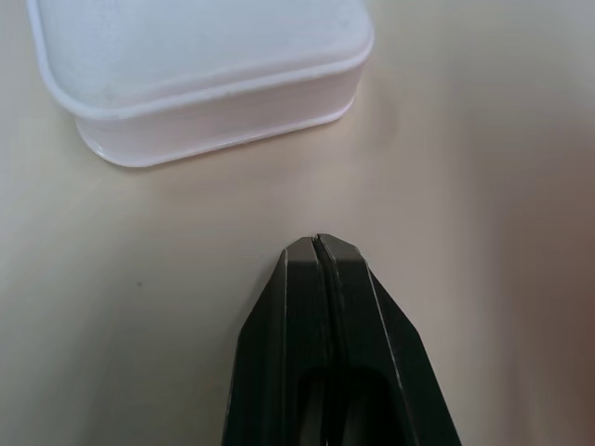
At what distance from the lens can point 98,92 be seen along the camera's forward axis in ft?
0.27

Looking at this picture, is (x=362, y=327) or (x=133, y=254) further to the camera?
(x=133, y=254)

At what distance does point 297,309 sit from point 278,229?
4.0cm

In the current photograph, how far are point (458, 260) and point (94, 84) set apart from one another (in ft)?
0.33

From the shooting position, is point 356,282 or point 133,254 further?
point 133,254

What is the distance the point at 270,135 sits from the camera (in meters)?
0.11

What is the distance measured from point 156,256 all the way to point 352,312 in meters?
0.06

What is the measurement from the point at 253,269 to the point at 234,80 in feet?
0.15

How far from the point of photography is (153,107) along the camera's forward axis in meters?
0.08

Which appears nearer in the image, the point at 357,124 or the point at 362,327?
the point at 362,327

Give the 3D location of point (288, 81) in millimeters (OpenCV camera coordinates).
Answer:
(-1, -34, 89)

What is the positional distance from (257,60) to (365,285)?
57 mm

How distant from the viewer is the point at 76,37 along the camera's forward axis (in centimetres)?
8.6

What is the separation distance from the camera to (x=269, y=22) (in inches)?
3.52

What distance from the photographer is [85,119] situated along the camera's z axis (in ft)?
0.28

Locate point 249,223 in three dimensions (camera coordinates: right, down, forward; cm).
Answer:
(-1.2, 0.0, 10.0)

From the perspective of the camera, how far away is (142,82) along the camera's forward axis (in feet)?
0.27

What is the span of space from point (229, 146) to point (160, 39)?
0.103 ft

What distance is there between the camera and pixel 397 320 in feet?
0.21

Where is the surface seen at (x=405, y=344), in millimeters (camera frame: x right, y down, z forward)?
(19, 20, 61)

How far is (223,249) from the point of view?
0.318 ft
